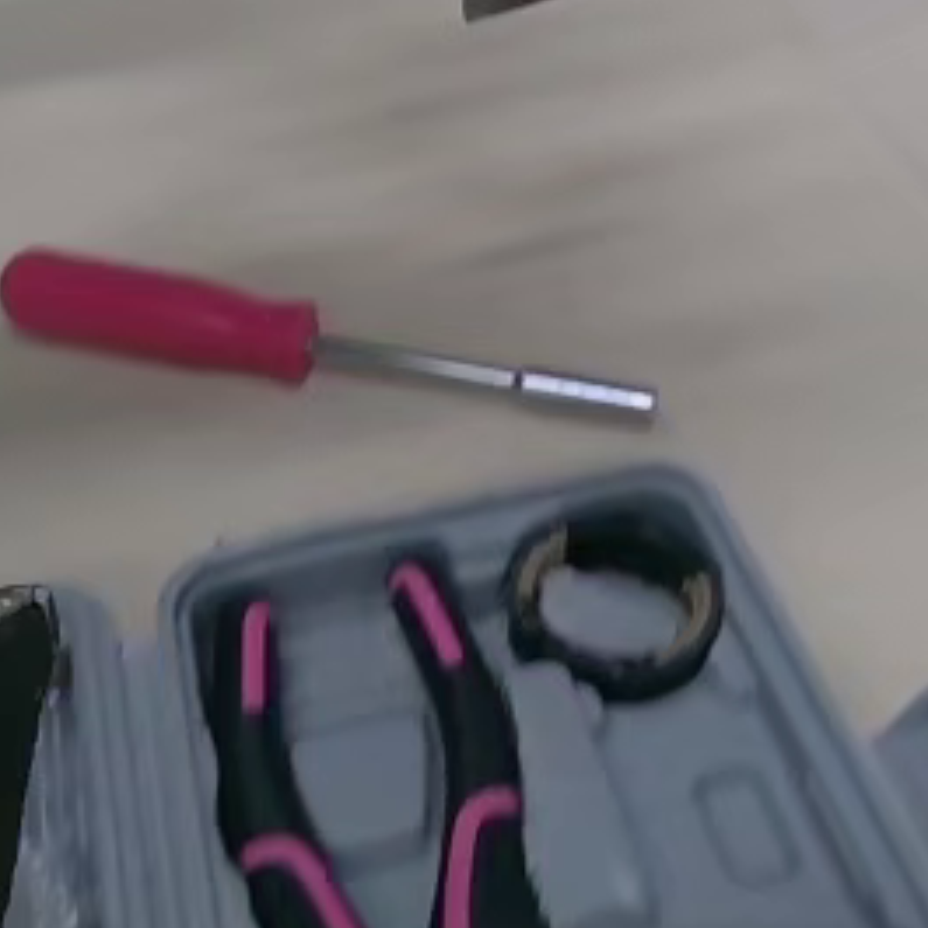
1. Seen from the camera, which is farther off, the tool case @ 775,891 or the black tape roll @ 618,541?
The black tape roll.
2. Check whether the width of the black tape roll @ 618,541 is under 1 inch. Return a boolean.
False
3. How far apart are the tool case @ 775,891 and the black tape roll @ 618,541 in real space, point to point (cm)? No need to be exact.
8 centimeters.
